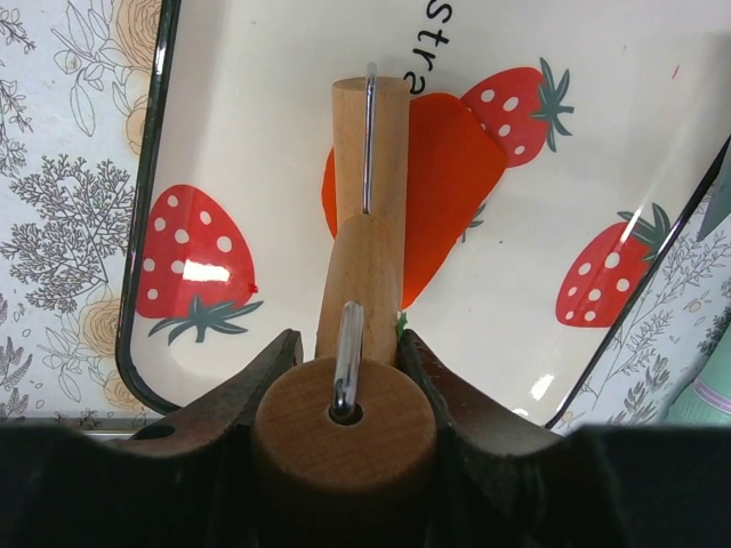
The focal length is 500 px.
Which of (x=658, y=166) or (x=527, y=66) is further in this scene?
(x=658, y=166)

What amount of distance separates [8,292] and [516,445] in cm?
25.4

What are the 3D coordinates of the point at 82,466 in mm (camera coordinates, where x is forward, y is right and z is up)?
(38, -23, -15)

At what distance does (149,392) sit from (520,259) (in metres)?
0.218

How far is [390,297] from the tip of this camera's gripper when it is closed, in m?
0.019

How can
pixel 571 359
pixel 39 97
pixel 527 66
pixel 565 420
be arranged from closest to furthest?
pixel 39 97 < pixel 527 66 < pixel 571 359 < pixel 565 420

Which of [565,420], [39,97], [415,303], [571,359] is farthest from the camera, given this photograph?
[565,420]

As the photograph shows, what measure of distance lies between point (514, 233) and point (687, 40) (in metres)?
0.115

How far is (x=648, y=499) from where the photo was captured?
0.032 meters

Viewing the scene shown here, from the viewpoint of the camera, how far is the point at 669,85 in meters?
0.241

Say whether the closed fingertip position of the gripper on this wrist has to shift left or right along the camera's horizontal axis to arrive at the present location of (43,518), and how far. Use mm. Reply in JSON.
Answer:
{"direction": "left", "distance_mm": 16}

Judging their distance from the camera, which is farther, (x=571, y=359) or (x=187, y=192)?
(x=571, y=359)

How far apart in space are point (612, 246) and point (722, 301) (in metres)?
0.102

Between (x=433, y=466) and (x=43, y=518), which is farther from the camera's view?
(x=433, y=466)

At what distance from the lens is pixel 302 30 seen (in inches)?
7.84

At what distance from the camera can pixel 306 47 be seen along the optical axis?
0.664 feet

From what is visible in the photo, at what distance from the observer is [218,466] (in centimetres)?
6.4

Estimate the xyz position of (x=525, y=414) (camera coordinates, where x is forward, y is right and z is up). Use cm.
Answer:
(33.5, 10.8, -9.5)

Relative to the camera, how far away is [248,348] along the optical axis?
0.268m

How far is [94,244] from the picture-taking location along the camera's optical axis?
227mm

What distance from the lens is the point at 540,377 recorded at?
32.1cm

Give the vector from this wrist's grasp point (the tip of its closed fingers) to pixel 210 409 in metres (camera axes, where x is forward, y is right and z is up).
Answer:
(-0.064, -0.021, -0.004)

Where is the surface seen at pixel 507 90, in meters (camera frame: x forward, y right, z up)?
(0.227, 0.064, 0.083)

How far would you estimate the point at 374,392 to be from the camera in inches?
3.61

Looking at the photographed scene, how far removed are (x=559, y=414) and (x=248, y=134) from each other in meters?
0.274

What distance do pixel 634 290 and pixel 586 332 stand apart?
0.037 meters

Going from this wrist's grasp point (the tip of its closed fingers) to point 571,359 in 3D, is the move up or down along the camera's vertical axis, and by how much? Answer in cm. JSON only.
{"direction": "down", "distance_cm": 3.4}
